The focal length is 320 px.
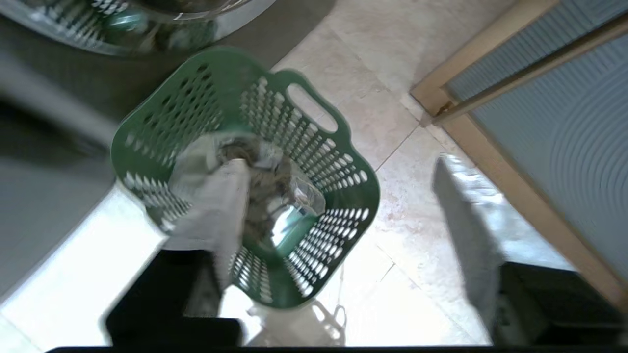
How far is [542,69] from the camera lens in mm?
502

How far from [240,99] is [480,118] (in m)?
0.59

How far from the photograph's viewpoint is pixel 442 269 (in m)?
0.87

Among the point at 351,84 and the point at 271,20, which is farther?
the point at 351,84

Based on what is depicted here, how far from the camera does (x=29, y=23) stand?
27.1 cm

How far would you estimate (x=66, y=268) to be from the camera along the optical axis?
2.331ft

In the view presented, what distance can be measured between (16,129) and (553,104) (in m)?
0.89

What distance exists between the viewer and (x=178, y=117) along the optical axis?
589 mm

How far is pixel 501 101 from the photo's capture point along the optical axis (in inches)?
27.87

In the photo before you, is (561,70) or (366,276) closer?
(561,70)

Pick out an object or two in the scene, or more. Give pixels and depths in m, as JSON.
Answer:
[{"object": "green laundry basket", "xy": [343, 195], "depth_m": 0.657}]

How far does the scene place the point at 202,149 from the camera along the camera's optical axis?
71.1cm

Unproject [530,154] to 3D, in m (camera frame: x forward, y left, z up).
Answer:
(0.757, -0.520, 0.054)

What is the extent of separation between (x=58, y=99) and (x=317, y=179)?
0.49 m

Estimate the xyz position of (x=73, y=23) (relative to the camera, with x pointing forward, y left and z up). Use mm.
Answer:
(298, 229, 146)

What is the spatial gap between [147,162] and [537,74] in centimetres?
68.7

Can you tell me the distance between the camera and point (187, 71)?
1.682 ft

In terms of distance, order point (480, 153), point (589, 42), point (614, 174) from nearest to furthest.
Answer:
point (589, 42) → point (614, 174) → point (480, 153)
